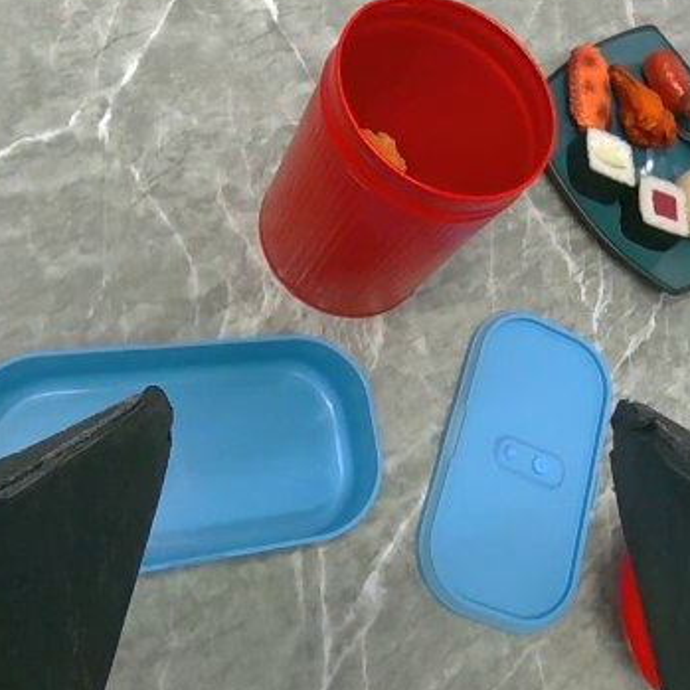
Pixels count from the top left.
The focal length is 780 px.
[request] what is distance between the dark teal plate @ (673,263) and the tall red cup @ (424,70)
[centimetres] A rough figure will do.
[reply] Roughly 24cm in a straight line.
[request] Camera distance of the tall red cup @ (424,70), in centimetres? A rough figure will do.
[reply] 40cm from the camera.
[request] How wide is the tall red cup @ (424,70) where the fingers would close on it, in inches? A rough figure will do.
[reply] Looks like 4in.
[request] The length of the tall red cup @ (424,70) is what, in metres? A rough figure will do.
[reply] It comes to about 0.18m.
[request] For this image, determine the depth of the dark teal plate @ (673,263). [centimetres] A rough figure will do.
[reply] It's roughly 54cm from the lens.
